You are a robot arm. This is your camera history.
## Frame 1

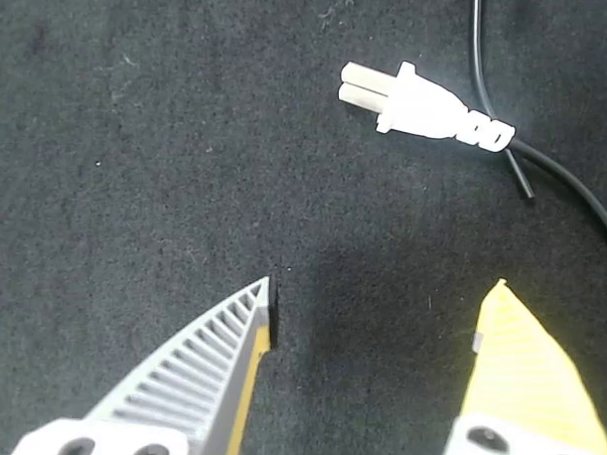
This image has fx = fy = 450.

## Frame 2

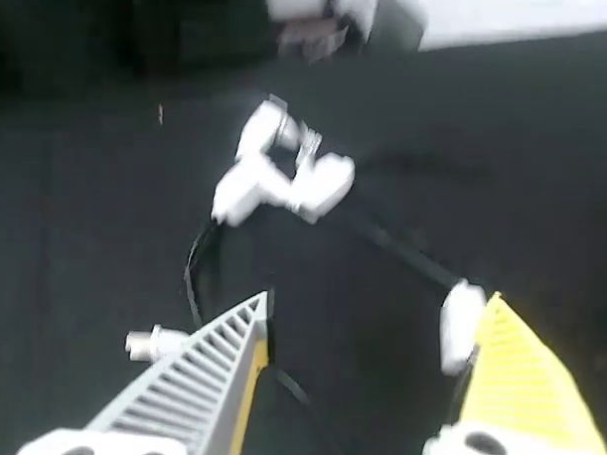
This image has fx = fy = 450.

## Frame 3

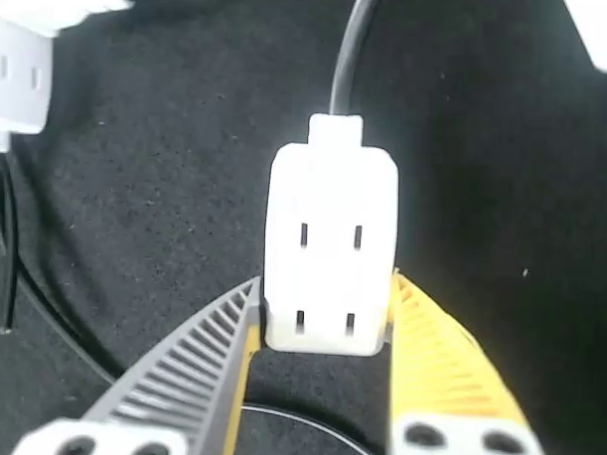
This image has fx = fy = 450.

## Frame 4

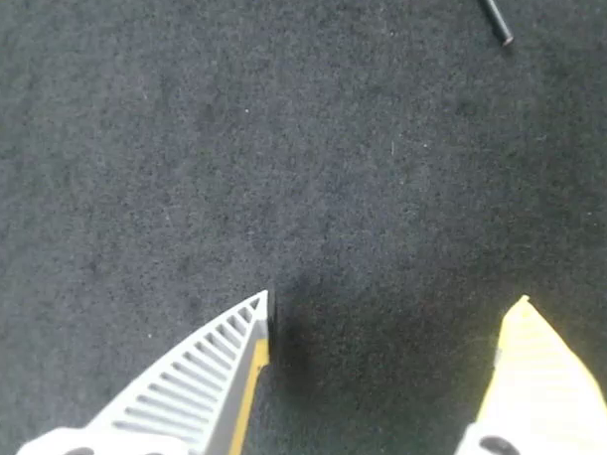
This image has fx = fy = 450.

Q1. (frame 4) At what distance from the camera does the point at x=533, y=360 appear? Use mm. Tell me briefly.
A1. Somewhere near 94 mm.

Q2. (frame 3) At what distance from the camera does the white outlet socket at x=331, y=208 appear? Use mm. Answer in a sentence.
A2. It's 107 mm away.

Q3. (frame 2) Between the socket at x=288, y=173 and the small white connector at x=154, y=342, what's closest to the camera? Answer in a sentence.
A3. That's the small white connector.

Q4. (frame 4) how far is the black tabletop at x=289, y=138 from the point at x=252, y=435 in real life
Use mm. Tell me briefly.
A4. Somewhere around 88 mm.

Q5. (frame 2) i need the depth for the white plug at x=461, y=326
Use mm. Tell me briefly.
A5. Somewhere near 280 mm.

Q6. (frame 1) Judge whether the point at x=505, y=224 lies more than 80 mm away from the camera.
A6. yes

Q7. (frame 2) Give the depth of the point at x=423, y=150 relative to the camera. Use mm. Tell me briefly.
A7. Estimated at 381 mm.

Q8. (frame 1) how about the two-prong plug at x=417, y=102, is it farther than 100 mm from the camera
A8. yes

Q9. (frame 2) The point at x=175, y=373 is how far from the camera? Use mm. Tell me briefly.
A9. Roughly 92 mm from the viewpoint.

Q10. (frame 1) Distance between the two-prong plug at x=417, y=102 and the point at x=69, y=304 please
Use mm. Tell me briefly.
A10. Just about 132 mm.

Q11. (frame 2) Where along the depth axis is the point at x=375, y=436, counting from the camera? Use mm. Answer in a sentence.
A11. It's about 261 mm away.

